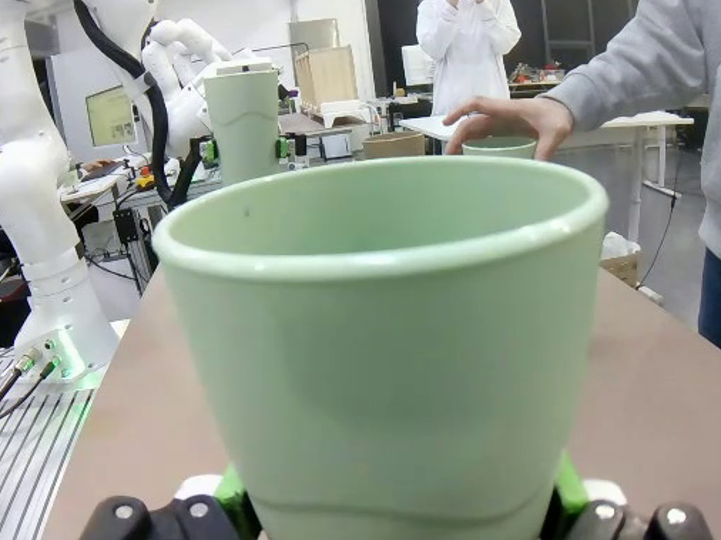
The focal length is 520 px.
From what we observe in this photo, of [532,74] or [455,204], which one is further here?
[532,74]

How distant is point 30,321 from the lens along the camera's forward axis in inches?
29.91

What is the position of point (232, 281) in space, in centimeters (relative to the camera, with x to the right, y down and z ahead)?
(-1.7, 0.1, 6.5)

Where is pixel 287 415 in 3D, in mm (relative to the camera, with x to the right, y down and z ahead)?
(-11, 21, 73)

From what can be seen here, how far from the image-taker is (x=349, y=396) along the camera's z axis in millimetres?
69

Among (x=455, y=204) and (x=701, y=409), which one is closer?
(x=455, y=204)

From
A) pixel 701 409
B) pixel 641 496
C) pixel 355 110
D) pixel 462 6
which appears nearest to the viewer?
pixel 641 496

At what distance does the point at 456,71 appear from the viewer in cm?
222.0

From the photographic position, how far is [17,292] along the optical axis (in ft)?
6.643

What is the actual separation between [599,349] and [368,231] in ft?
1.266

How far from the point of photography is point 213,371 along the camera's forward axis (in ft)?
0.256

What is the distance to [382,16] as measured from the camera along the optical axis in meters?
5.319

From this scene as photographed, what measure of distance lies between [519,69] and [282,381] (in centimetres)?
636.0

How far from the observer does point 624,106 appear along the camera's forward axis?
1.694 feet

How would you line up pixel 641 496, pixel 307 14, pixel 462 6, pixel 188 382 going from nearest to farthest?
pixel 641 496
pixel 188 382
pixel 462 6
pixel 307 14

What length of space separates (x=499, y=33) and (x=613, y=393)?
2101 millimetres

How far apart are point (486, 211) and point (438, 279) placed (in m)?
0.062

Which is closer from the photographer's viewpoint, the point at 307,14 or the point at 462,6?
the point at 462,6

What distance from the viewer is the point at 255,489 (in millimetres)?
89

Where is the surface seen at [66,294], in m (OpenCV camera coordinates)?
(-0.480, 0.039, 0.739)

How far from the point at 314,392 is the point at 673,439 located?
0.355 m

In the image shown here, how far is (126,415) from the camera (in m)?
0.437
